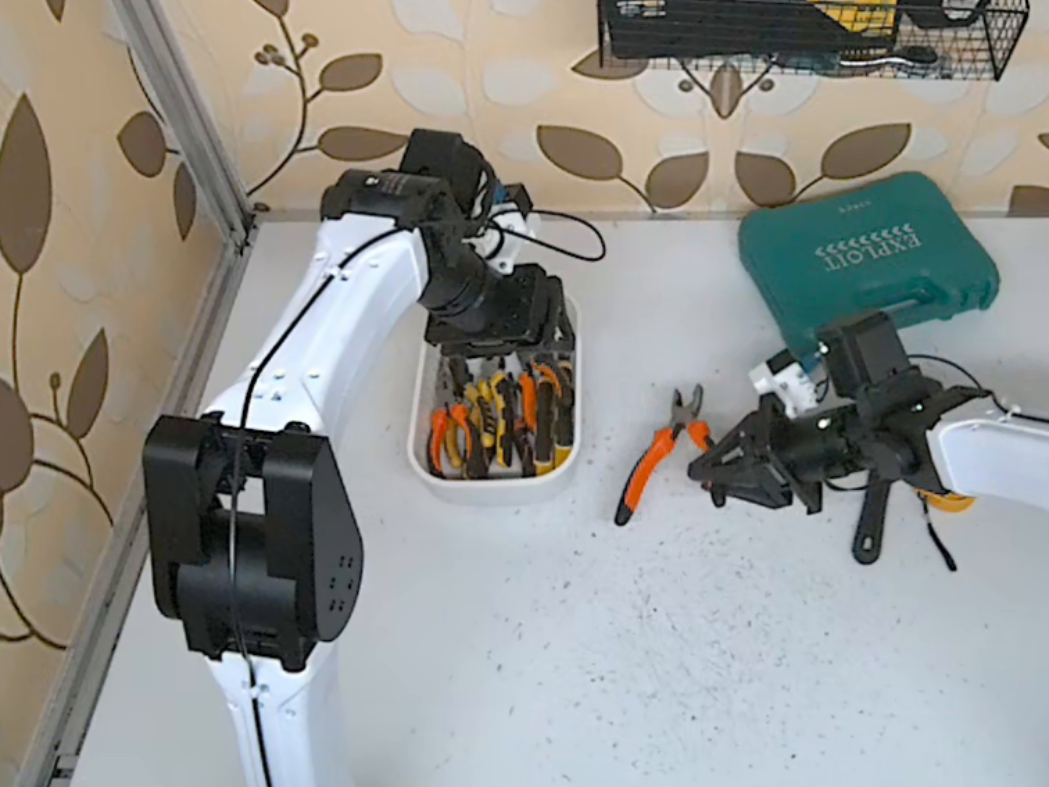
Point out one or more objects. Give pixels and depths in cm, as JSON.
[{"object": "black yellow tool case", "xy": [658, 10], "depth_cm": 84.7}, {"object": "green plastic tool case", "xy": [890, 250], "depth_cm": 113.3}]
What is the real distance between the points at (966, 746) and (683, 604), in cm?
26.4
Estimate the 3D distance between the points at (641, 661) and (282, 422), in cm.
47.2
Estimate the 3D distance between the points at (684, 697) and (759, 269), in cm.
46.5
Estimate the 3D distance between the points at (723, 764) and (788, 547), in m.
0.203
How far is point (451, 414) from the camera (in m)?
1.016
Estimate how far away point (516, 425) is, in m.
1.019
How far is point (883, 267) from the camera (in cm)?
111.9
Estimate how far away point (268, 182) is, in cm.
123.8
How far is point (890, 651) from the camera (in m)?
0.900
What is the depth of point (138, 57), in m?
1.056
